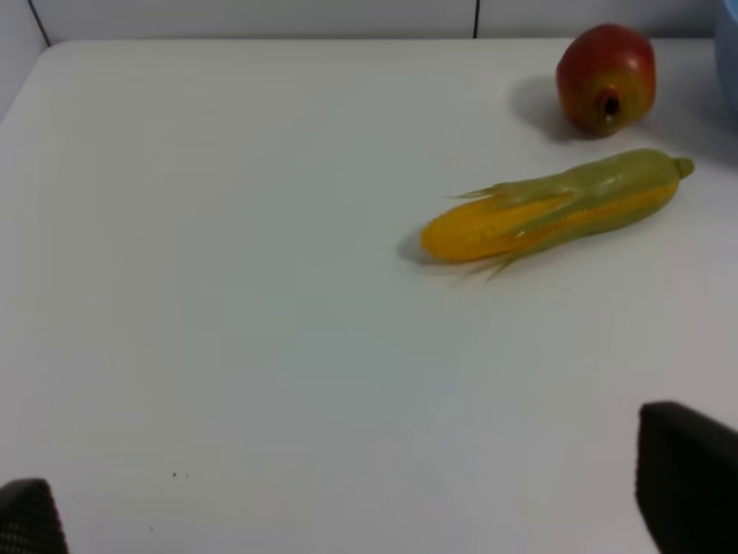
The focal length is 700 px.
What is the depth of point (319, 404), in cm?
37.5
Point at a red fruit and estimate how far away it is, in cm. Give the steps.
Pixel: (605, 72)
Edges: (606, 24), (606, 134)
Size in pixels = 134 - 24 = 110 px
Physical size: about 7.3 cm
Depth = focal length * physical size / size in pixels = 700 * 7.3 / 110 = 46.5 cm
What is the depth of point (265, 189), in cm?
48.7
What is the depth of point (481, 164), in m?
0.501
